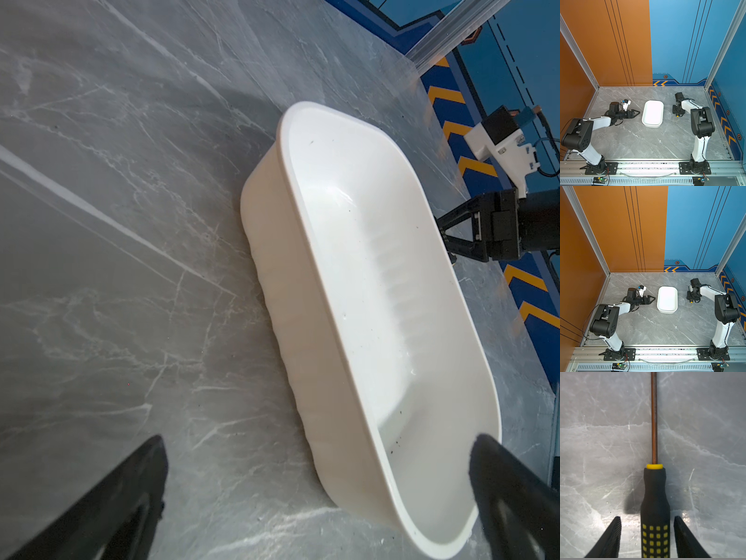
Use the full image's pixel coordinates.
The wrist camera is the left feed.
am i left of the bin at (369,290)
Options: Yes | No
Yes

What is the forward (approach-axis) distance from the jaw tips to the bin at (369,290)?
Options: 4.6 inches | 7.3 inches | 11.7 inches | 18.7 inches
7.3 inches

